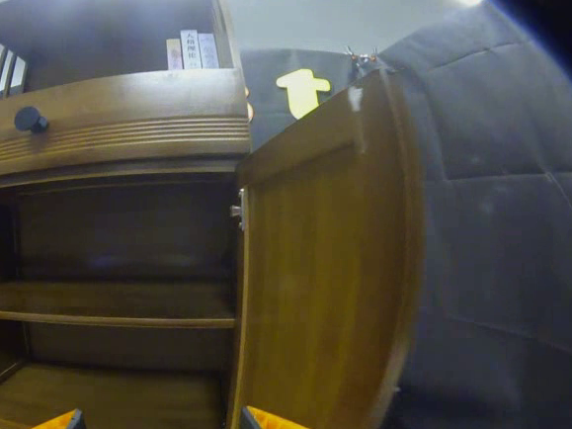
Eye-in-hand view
* **distance the dark round knob at 30,120 to point 330,270 (inches):** 15
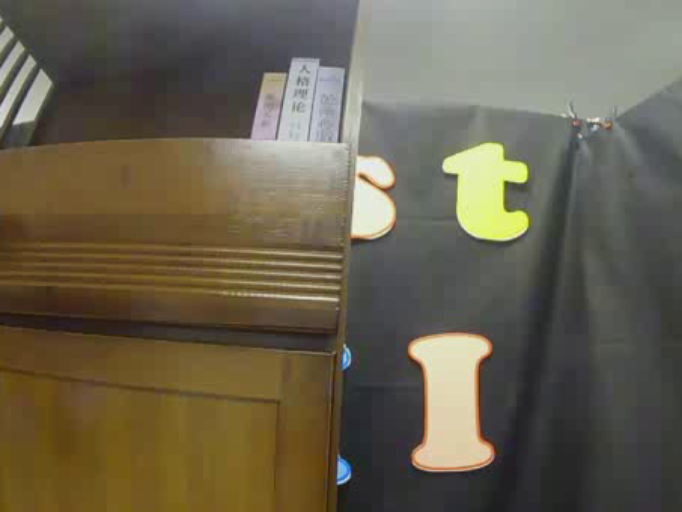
* **distance point 371,279 to point 32,270 (inches):** 32
